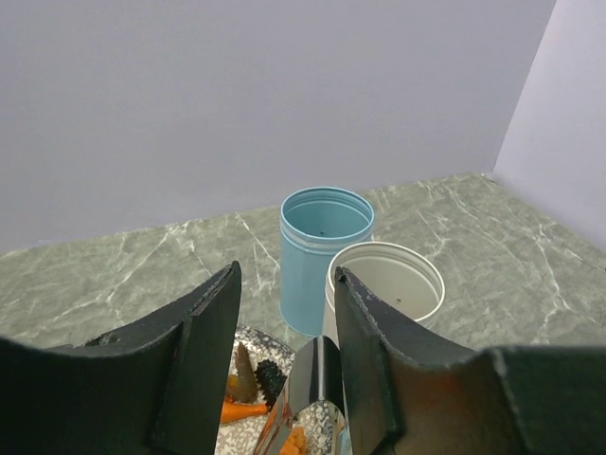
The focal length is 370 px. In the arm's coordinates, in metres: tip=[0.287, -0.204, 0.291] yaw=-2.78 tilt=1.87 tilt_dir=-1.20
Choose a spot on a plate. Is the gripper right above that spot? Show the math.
Plate: at (237, 438)
Spot straight below the gripper: below the picture
Offset right in the picture ≈ -0.042 m
Offset up in the picture ≈ 0.068 m
Picture right, in the arm's axes = (cos(yaw), sin(yaw)) = (cos(-2.78), sin(-2.78)) = (-0.935, -0.354)
Picture up, in the arm's axes = (-sin(yaw), cos(yaw)) = (0.354, -0.935)
Move = offset right × picture right + offset up × picture up = -0.042 × (-0.935, -0.354) + 0.068 × (0.354, -0.935) = (0.063, -0.049) m
Target = tip + move = (0.287, -0.204) + (0.063, -0.049) = (0.350, -0.253) m
Length of the move = √(0.063² + (-0.049)²) = 0.080 m
Lined up (within 0.02 m)? 0.080 ≥ 0.02, so no
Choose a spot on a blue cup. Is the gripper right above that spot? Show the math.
Blue cup: at (325, 220)
Spot straight below the gripper: below the picture
Offset right in the picture ≈ 0.042 m
Offset up in the picture ≈ 0.290 m
Picture right, in the arm's axes = (cos(yaw), sin(yaw)) = (cos(-2.78), sin(-2.78)) = (-0.935, -0.354)
Picture up, in the arm's axes = (-sin(yaw), cos(yaw)) = (0.354, -0.935)
Move = offset right × picture right + offset up × picture up = 0.042 × (-0.935, -0.354) + 0.290 × (0.354, -0.935) = (0.063, -0.286) m
Target = tip + move = (0.287, -0.204) + (0.063, -0.286) = (0.350, -0.490) m
Length of the move = √(0.063² + (-0.286)²) = 0.293 m
Lined up (within 0.02 m)? 0.293 ≥ 0.02, so no
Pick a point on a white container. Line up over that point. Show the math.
White container: at (399, 275)
Spot straight below the gripper: below the picture
Offset right in the picture ≈ 0.115 m
Offset up in the picture ≈ 0.181 m
Picture right, in the arm's axes = (cos(yaw), sin(yaw)) = (cos(-2.78), sin(-2.78)) = (-0.935, -0.354)
Picture up, in the arm's axes = (-sin(yaw), cos(yaw)) = (0.354, -0.935)
Move = offset right × picture right + offset up × picture up = 0.115 × (-0.935, -0.354) + 0.181 × (0.354, -0.935) = (-0.043, -0.210) m
Target = tip + move = (0.287, -0.204) + (-0.043, -0.210) = (0.244, -0.414) m
Length of the move = √((-0.043)² + (-0.210)²) = 0.214 m
Lined up already (within 0.02 m)? 0.214 ≥ 0.02, so no
